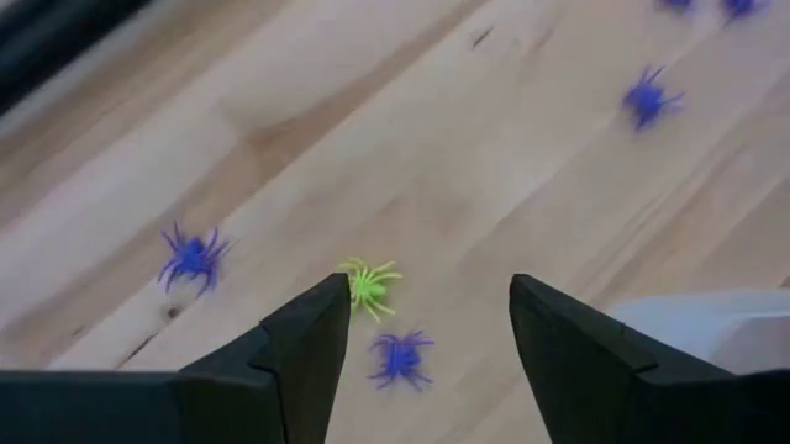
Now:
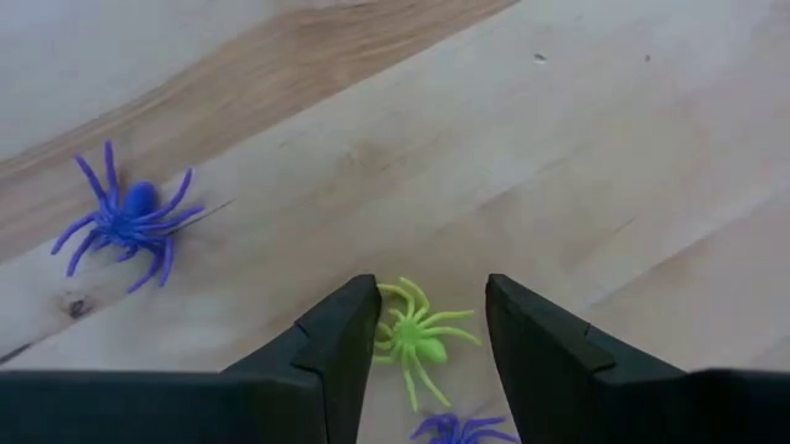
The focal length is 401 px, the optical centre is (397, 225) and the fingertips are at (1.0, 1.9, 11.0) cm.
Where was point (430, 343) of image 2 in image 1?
[375, 287]
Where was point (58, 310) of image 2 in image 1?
[163, 315]
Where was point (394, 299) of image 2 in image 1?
[348, 268]
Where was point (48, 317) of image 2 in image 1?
[158, 320]
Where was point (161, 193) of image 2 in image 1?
[204, 241]
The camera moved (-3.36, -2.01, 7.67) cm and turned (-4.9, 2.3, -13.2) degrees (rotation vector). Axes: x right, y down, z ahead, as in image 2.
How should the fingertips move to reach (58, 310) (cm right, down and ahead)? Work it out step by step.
Match in image 1: (163, 315)
Lens distortion: small
With the camera's turn undone = (163, 315) rotated by (4.9, -2.3, 13.2) degrees = (133, 224)
Parallax in y = 224 − 310 = -86 px
Pixels from centre = 224 − 225 = -1 px
Depth = (focal length × move down − pixels from centre × move ahead) ÷ parallax = (401 × (-2.01) − (-1) × 7.67) ÷ (-86) = (-806.01 − (-7.67)) ÷ (-86) = -798.34 ÷ (-86) = 9.3 cm
Right of the camera ≈ -8.0 cm
Down from the camera ≈ 2.0 cm
Offset = (right, down, depth) − fingertips = (-8.0, 2.0, 9.3) − (1.0, 1.9, 11.0) = (-9.0, 0.1, -1.7) cm
Would the fingertips close on that exact spot? no
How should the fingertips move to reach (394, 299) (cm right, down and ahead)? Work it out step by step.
Match in image 1: (348, 268)
Lens distortion: small
With the camera's turn undone = (348, 268) rotated by (4.9, -2.3, 13.2) degrees = (327, 220)
Parallax in y = 220 − 299 = -79 px
Pixels from centre = 220 − 225 = -5 px
Depth = (focal length × move down − pixels from centre × move ahead) ÷ parallax = (401 × (-2.01) − (-5) × 7.67) ÷ (-79) = (-806.01 − (-38.35)) ÷ (-79) = -767.66 ÷ (-79) = 9.7 cm
Right of the camera = (x − centre x) × depth ÷ focal length = (394 − 397) × 9.7 ÷ 401 = -0.1 cm
Down from the camera = (y − centre y) × depth ÷ focal length = (299 − 225) × 9.7 ÷ 401 = 1.8 cm
Offset = (right, down, depth) − fingertips = (-0.1, 1.8, 9.7) − (1.0, 1.9, 11.0) = (-1.1, -0.1, -1.3) cm
Would the fingertips close on that exact spot? yes
